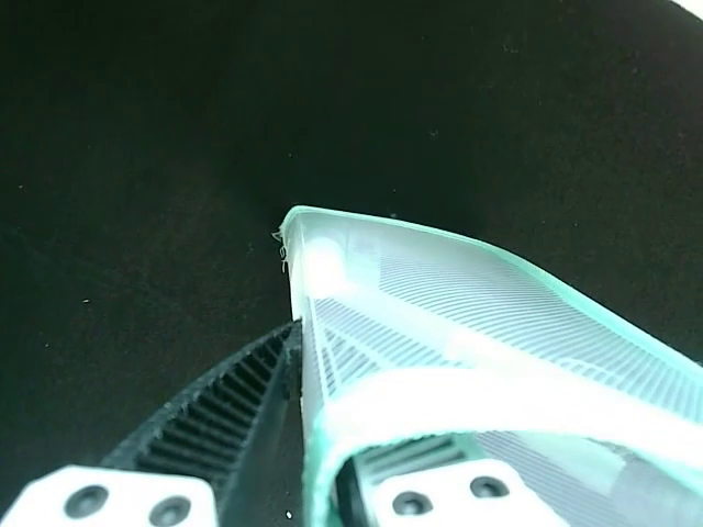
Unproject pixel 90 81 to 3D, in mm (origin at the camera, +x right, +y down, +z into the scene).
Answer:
(-117, -80, 223)

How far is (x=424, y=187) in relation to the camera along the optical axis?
24.6 centimetres

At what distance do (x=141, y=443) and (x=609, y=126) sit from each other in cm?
25.8

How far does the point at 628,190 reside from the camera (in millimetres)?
258

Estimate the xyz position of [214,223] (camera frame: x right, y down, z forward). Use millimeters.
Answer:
(-65, -17, 235)

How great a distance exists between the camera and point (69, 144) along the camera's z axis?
22.4 centimetres

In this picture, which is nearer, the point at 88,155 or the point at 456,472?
the point at 456,472

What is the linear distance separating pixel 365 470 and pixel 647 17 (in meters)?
0.272

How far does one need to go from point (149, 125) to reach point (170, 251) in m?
0.058

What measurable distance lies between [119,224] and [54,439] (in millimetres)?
107

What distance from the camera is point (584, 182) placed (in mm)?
255

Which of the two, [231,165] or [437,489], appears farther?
[231,165]

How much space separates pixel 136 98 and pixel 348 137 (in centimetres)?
9.8

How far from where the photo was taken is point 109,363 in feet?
0.769

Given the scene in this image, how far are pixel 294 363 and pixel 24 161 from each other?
6.97 inches

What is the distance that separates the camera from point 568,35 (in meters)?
0.247

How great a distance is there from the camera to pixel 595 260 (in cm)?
26.0

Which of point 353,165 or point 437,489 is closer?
point 437,489

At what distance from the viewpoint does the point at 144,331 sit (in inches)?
9.25

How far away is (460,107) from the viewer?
0.802 feet

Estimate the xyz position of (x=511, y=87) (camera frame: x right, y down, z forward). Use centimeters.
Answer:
(7.9, -8.6, 24.7)
